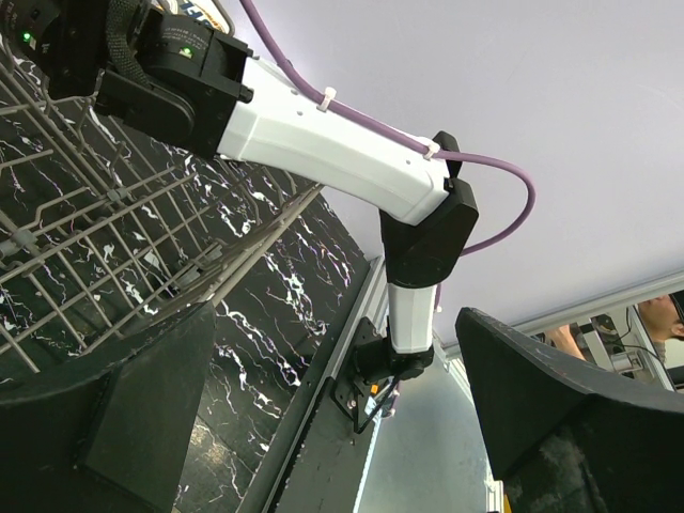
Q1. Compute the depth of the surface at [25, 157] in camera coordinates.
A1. The surface at [25, 157] sits about 401 mm away.

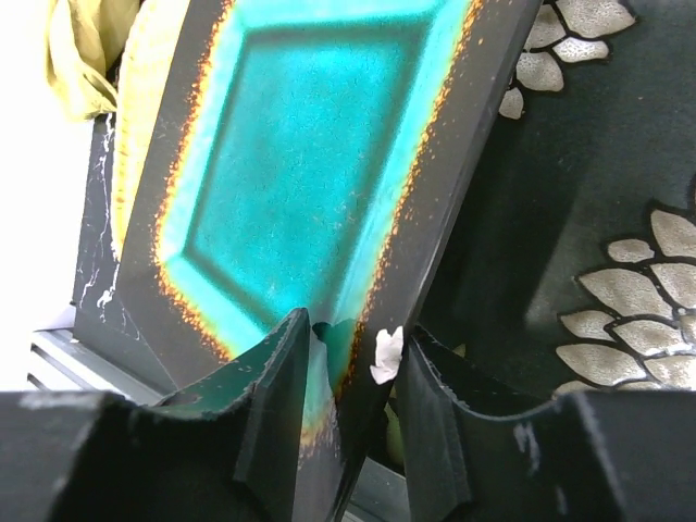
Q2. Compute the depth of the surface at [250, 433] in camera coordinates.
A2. The surface at [250, 433] sits about 70 mm away.

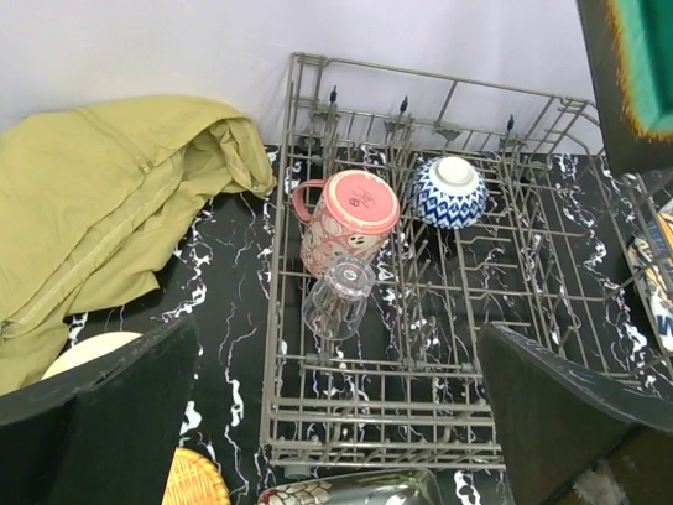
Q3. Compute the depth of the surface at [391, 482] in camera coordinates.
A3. The surface at [391, 482] sits about 495 mm away.

